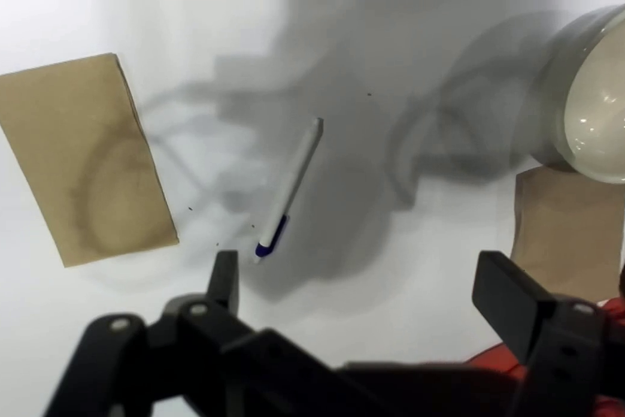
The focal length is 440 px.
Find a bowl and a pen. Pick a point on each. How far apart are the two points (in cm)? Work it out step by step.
Bowl: at (607, 83), depth ≈ 35.3 cm
Pen: at (291, 186), depth ≈ 38.0 cm
Difference across the image ≈ 26.6 cm
Depth difference = 38.0 − 35.3 = 2.7 cm
Distance = √(difference across the image² + depth difference²) = √(26.6² + 2.7²) = 26.7 cm
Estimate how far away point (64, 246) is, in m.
0.39
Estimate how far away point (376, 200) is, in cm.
39.2
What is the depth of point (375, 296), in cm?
44.0
